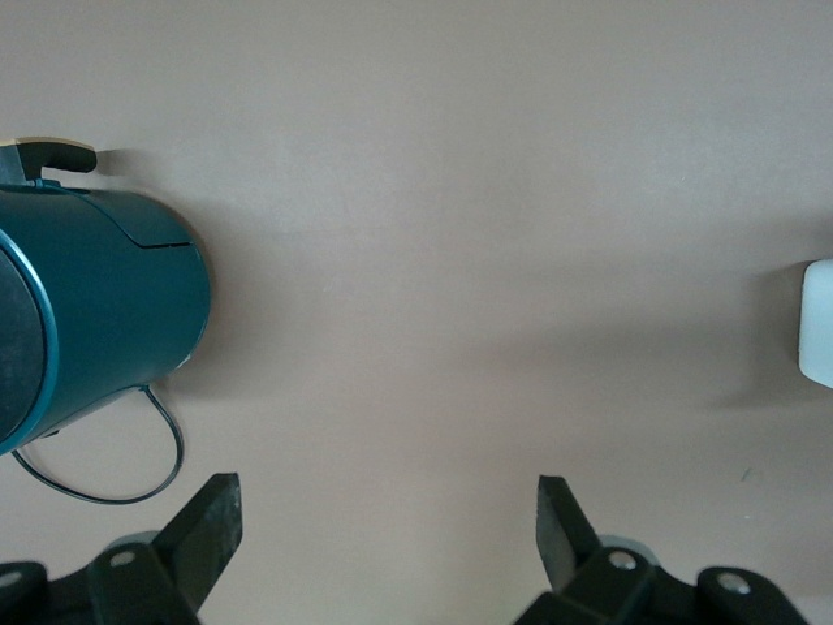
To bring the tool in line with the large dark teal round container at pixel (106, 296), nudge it left.
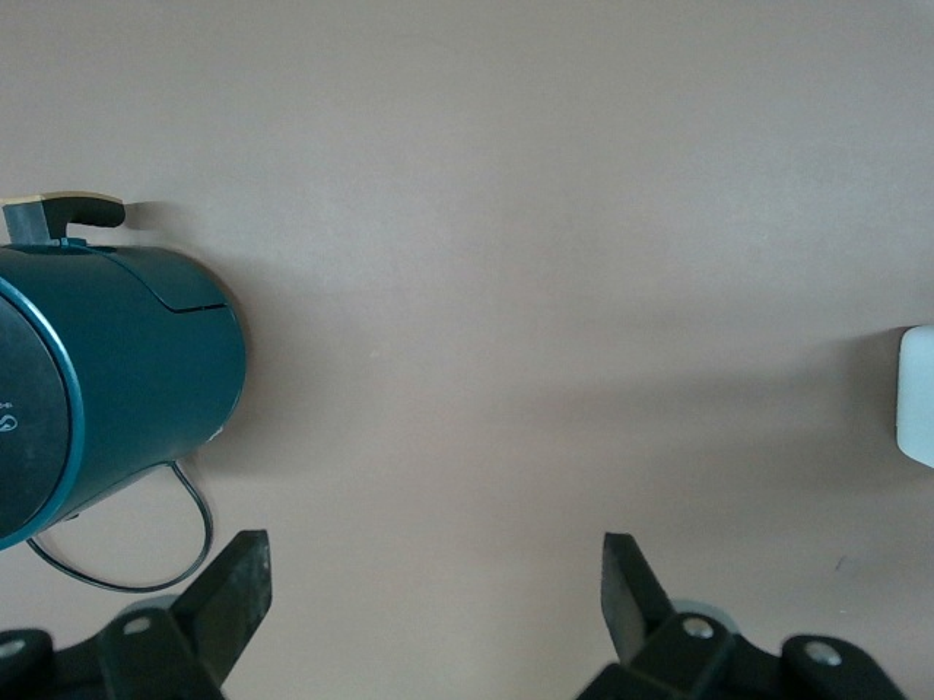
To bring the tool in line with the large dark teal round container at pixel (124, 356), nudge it left.
